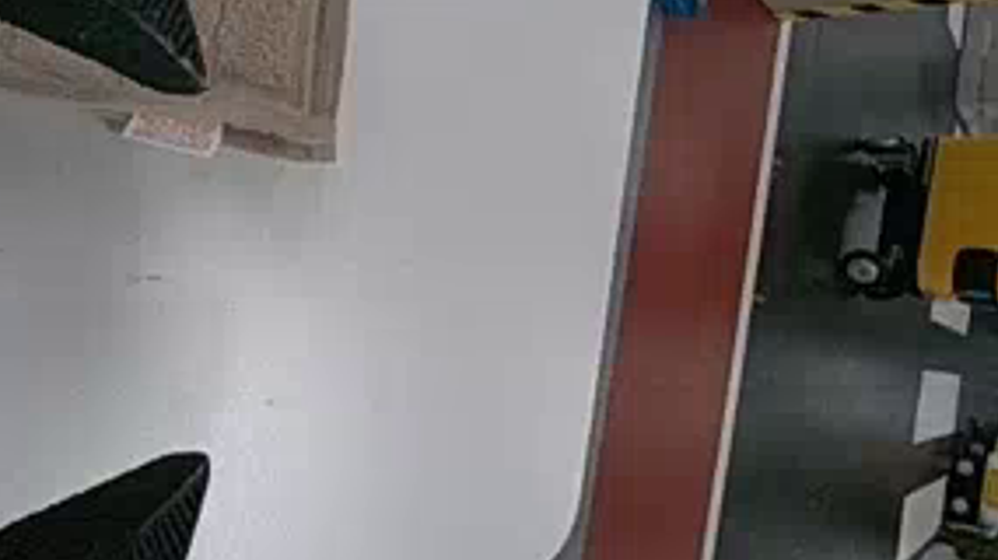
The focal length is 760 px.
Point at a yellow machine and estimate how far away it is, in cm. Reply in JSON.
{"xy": [940, 222], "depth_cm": 339.6}
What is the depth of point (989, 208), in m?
3.30
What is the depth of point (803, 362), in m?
3.43
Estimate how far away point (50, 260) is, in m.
0.22
